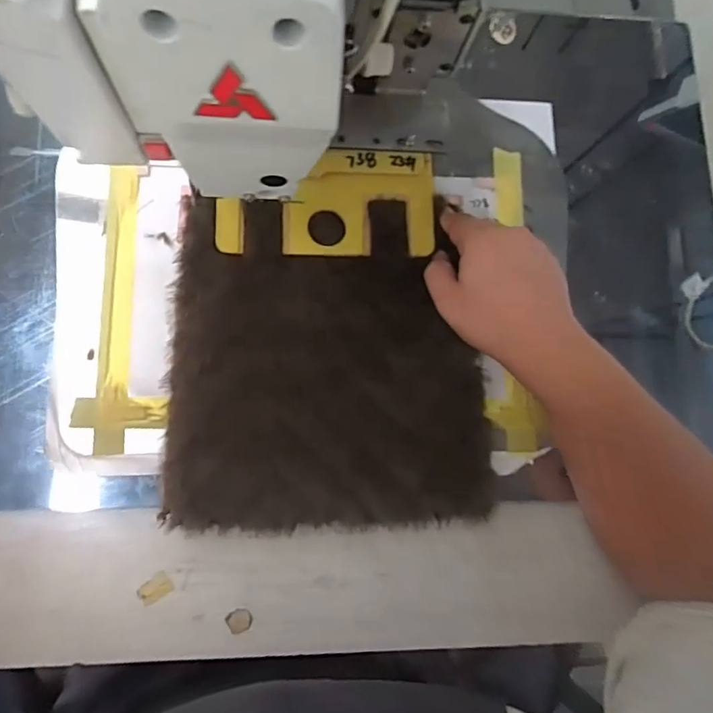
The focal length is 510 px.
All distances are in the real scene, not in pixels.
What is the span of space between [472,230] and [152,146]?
0.741 feet

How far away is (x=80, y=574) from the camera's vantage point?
0.391 m

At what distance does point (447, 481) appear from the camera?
0.401 metres

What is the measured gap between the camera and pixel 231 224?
41.4 cm

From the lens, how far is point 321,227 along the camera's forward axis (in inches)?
16.70

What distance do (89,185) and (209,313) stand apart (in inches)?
6.04

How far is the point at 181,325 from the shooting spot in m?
0.399

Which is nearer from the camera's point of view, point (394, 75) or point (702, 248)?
point (394, 75)

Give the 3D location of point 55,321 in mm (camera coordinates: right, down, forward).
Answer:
(-240, -28, 396)

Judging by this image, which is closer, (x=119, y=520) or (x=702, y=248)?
(x=119, y=520)

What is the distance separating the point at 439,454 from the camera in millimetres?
402

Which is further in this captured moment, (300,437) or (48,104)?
(300,437)

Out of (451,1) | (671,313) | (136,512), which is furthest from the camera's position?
(671,313)

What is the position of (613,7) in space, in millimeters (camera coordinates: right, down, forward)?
(260, -355, 519)

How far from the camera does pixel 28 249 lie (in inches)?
15.76

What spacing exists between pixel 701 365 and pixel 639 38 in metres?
0.318

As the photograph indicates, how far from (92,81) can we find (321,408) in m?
0.259

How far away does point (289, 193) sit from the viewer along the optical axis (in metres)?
0.342

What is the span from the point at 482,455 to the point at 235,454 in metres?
0.192

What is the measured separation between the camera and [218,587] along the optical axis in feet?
1.321

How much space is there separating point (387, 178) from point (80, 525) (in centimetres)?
37.5

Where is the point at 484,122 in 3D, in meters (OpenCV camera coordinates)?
(0.117, -0.215, 0.468)

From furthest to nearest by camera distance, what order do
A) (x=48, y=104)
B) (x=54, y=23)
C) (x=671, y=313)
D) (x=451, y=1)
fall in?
(x=671, y=313) > (x=451, y=1) > (x=48, y=104) > (x=54, y=23)
